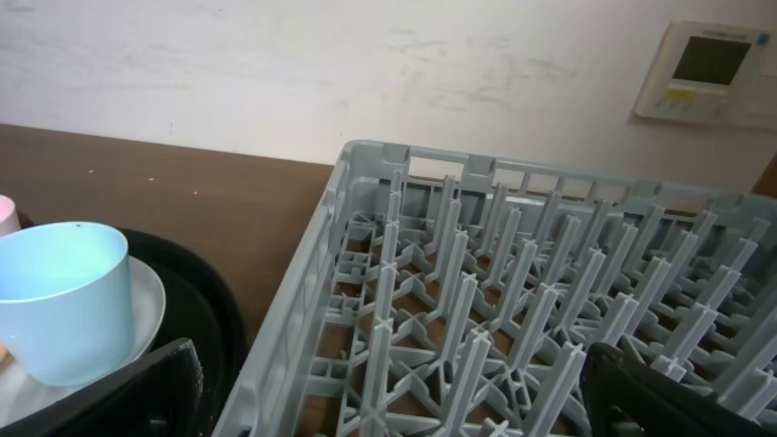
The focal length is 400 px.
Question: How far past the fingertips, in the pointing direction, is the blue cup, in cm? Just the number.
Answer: 9.6

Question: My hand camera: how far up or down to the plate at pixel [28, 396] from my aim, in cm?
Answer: down: 13.0

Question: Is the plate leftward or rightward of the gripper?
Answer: left

